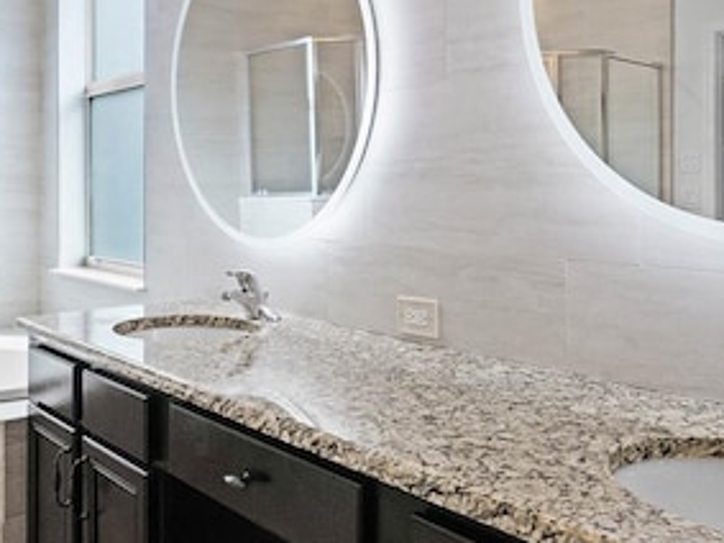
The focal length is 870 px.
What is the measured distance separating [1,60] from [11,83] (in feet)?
0.34

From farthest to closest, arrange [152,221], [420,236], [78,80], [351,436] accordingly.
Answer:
[78,80], [152,221], [420,236], [351,436]

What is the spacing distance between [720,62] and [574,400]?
60 cm

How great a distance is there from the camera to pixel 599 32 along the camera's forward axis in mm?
1507

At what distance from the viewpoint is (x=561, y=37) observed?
157 centimetres

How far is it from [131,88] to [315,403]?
7.54 ft

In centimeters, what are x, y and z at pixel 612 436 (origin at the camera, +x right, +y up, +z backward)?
(35, -22, -122)

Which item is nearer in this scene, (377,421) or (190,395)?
(377,421)

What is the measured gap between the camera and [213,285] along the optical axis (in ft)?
8.81

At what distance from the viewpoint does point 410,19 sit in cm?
191

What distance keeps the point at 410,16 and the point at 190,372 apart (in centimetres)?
90

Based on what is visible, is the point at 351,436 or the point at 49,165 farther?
the point at 49,165

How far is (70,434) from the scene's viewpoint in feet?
7.10

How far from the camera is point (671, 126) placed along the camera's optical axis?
1.41 m

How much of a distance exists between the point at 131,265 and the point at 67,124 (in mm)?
719

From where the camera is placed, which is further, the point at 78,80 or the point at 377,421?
the point at 78,80

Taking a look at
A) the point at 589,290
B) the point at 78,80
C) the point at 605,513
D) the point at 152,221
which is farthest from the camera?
the point at 78,80

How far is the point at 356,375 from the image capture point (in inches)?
65.2

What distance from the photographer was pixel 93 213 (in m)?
3.74

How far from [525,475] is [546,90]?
806 mm

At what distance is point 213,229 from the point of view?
267 centimetres

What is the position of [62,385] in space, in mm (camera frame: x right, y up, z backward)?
(-708, -262, -2173)

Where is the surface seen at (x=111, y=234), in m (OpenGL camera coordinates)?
(-1.02, 0.16, -3.63)
